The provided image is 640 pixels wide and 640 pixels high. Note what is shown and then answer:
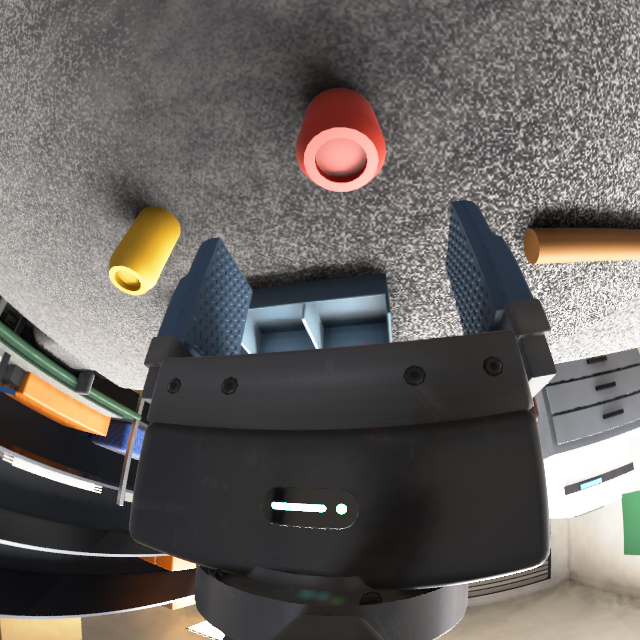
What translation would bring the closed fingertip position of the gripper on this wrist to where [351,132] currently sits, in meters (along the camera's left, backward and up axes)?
(-0.010, -0.017, 0.073)

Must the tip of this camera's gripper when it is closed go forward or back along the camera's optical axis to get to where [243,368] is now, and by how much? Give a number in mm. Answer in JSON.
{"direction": "back", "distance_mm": 55}

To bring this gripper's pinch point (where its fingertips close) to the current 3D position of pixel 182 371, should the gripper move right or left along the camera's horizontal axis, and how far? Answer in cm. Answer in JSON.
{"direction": "left", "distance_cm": 4.5}

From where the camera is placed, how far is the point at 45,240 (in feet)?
1.01

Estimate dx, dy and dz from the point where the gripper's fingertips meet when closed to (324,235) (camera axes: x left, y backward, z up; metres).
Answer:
(0.003, -0.187, 0.059)

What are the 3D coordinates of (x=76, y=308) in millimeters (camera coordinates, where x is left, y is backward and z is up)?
(462, -449, 22)

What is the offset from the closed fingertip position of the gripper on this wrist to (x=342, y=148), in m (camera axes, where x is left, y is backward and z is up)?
(-0.005, -0.032, 0.071)

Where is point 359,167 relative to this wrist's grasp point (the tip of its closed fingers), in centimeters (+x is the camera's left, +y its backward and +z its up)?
(-1.6, -4.2, 6.3)

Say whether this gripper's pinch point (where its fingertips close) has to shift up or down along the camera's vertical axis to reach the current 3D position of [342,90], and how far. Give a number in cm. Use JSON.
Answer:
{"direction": "up", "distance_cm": 13.9}

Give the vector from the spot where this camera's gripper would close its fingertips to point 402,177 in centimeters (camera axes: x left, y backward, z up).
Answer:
(-6.8, -12.3, 10.0)

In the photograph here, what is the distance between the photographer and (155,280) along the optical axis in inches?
10.64

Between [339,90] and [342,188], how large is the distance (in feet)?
0.29

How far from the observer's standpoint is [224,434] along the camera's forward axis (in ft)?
0.21

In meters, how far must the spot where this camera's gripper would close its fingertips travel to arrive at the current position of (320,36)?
0.17

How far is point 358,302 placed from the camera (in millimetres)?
396

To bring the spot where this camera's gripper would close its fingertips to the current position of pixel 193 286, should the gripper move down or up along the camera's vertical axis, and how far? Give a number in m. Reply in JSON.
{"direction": "down", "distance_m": 0.018}

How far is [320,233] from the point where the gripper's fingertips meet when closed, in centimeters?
19.5

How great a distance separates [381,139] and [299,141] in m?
0.05

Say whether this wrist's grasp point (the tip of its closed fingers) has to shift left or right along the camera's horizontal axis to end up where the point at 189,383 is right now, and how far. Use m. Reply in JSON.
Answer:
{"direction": "left", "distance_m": 0.042}

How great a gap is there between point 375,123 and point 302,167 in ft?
0.17
